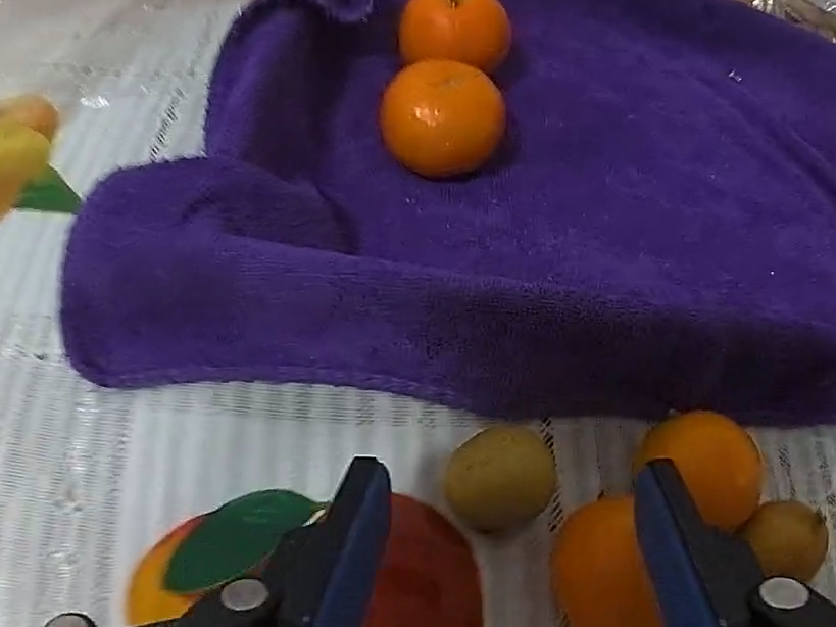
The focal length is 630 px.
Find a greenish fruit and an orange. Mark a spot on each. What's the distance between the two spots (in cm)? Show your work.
Greenish fruit: at (500, 479), depth ≈ 13.4 cm
Orange: at (605, 586), depth ≈ 12.3 cm
Offset across the image ≈ 3.1 cm
Depth offset = 13.4 − 12.3 = 1.1 cm
Straight-line distance = √(offset across the image² + depth offset²) = √(3.1² + 1.1²) = 3.3 cm
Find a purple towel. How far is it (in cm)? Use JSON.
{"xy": [626, 239], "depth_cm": 20.4}
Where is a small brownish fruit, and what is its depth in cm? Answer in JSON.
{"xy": [786, 537], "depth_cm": 13.9}
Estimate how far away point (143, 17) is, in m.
0.213
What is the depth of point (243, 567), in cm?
12.4
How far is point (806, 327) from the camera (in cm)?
16.1
